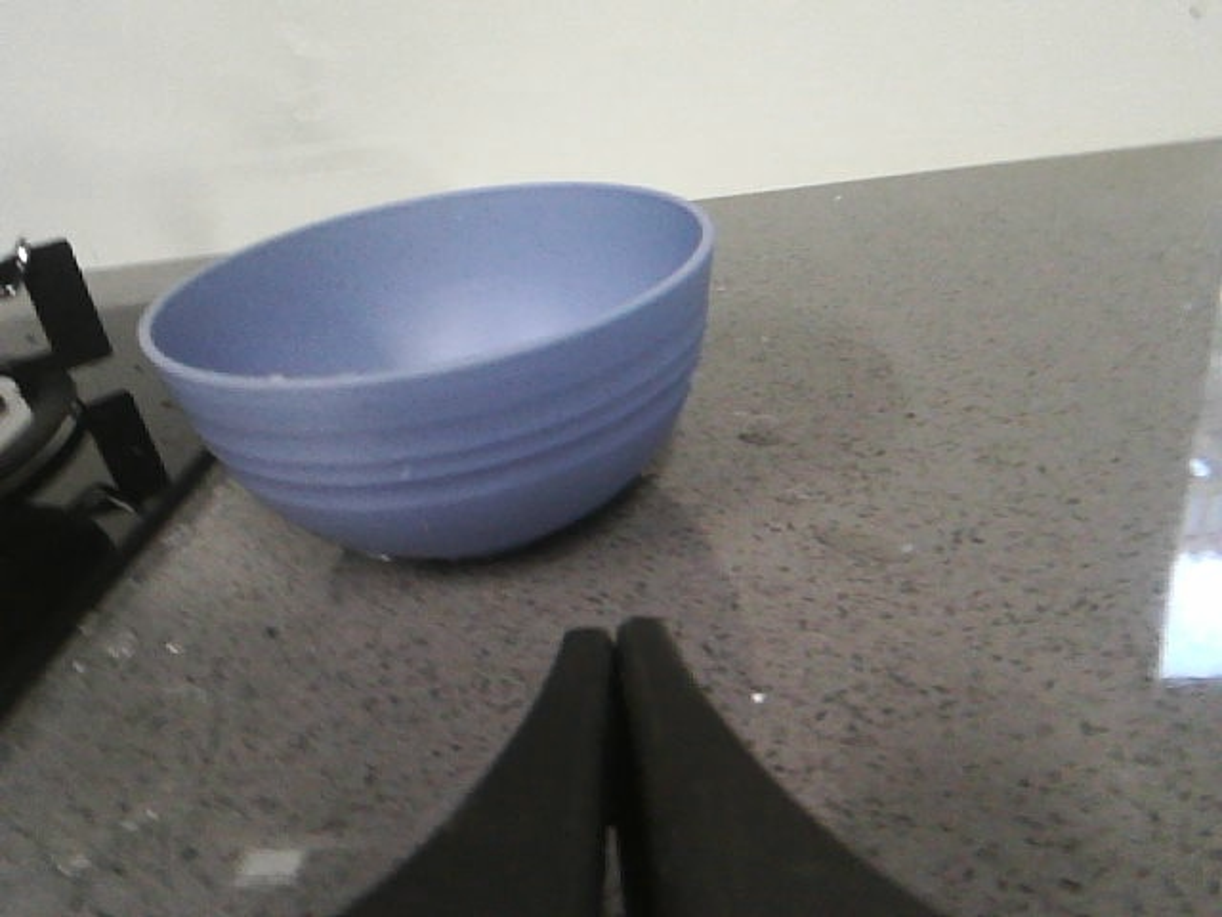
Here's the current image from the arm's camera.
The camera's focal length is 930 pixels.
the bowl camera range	183 millimetres.
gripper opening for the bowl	118 millimetres.
